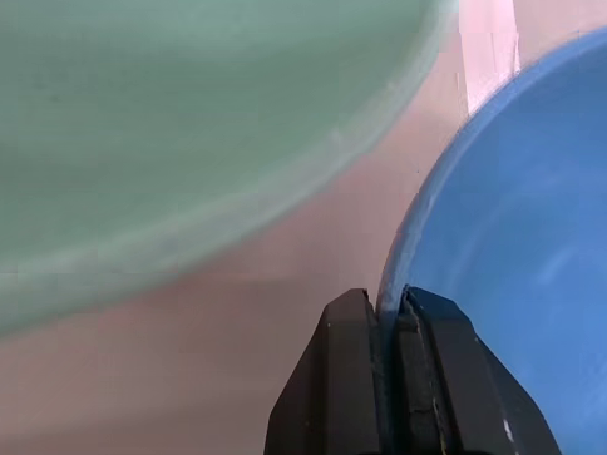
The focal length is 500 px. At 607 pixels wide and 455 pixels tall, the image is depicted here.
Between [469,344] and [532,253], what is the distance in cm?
6.5

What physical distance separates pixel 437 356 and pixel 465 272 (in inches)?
2.23

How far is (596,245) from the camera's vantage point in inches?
4.99

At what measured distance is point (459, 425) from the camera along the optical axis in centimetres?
5.9

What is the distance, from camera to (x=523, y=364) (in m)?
0.127

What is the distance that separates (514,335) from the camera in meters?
0.126

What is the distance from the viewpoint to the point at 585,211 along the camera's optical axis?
124mm

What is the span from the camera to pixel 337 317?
75 mm

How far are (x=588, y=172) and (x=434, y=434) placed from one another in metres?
0.089

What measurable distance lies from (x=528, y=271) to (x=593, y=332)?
2.6 centimetres

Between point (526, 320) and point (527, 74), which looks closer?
point (527, 74)

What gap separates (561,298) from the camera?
12.7cm

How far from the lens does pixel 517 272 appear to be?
0.410 feet

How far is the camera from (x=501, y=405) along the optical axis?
0.062 m

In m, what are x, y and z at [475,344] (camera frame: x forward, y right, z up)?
(0.071, 0.025, -0.017)

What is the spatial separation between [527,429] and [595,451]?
9.7cm

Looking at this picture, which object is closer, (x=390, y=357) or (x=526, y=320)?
(x=390, y=357)

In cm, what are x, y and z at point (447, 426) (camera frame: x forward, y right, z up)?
(6.0, 1.8, -2.5)

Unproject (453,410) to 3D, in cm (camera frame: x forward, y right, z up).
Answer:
(6.1, 1.9, -2.3)

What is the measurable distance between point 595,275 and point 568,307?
0.011 metres
